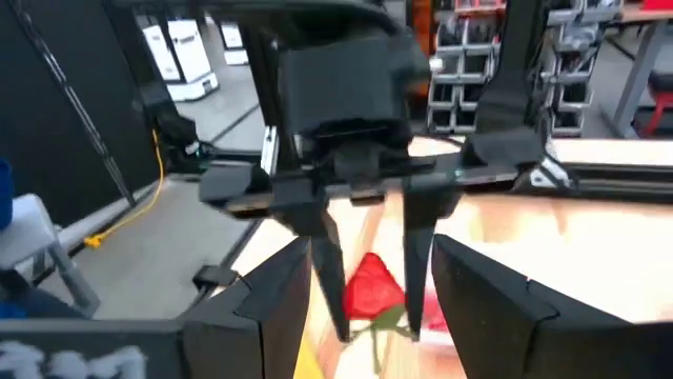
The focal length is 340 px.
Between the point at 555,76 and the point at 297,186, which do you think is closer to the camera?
the point at 297,186

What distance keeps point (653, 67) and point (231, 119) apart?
3.038 m

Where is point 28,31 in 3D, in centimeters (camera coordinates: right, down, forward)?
(-151.4, -78.7, 165.2)

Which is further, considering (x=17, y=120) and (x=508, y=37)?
(x=17, y=120)

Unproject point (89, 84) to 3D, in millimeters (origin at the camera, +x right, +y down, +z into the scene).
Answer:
(-1416, -611, 1920)

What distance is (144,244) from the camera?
5.918 feet

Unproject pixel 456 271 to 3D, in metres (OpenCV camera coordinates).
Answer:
(0.030, 0.020, 0.086)

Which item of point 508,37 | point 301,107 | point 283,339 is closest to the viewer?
point 283,339

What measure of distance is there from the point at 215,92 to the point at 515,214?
3.951 m

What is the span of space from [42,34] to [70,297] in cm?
149.5

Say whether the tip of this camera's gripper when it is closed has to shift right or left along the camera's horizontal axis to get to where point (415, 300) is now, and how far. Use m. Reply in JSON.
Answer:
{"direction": "right", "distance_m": 0.026}

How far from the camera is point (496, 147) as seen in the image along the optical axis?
0.164m

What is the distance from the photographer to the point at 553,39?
1.701 meters

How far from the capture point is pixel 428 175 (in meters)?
0.171

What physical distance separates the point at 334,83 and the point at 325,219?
72mm

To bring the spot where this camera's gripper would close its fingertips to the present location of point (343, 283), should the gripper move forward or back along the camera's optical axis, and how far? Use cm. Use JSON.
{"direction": "forward", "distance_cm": 6.6}

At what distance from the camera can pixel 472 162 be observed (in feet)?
0.572

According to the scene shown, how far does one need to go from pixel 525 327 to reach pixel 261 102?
52.6 centimetres

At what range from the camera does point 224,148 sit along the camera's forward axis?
0.719m

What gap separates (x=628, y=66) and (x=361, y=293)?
12.148 ft

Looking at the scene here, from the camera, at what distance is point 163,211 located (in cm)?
204.5

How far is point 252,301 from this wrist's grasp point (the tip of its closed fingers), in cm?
5.3

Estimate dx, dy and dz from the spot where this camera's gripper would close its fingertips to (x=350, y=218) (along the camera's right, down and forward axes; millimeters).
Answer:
(9, 22, 405)

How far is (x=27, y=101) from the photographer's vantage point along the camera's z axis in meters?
1.711

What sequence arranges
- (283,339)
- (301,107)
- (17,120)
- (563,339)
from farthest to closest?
(17,120), (301,107), (283,339), (563,339)

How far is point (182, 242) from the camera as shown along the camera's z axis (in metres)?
1.779

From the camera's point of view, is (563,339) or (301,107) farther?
(301,107)
